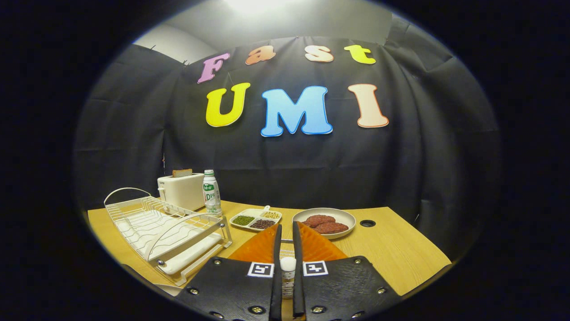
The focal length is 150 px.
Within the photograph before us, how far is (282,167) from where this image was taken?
0.674m

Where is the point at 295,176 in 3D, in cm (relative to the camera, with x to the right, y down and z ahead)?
(4.6, 8.0, 66.2)

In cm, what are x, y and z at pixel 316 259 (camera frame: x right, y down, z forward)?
(1.9, 7.1, 7.2)

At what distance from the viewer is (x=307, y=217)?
46.3 centimetres

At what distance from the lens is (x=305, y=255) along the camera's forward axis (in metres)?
0.078

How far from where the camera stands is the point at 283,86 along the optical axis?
26.79 inches

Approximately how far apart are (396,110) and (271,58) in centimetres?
80.0

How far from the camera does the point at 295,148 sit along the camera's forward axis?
2.180ft

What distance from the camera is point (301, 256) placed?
0.075m

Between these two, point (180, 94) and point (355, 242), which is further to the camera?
point (180, 94)

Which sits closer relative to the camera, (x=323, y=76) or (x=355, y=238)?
(x=355, y=238)

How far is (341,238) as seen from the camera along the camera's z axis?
12.29 inches

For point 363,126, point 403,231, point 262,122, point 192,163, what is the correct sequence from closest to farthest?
point 403,231 → point 363,126 → point 262,122 → point 192,163

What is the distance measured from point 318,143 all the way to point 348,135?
14.5 centimetres

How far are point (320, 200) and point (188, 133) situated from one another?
89.5 centimetres

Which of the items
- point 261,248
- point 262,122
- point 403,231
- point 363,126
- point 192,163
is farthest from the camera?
point 192,163

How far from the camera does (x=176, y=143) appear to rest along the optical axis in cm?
79.9

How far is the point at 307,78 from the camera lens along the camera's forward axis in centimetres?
65.9

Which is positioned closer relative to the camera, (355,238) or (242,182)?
(355,238)

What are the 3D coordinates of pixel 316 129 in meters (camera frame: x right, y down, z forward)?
(0.141, -0.162, 0.647)

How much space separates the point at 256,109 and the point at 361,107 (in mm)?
527

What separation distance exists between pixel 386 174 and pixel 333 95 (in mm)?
504

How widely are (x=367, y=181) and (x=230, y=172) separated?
67.1 centimetres
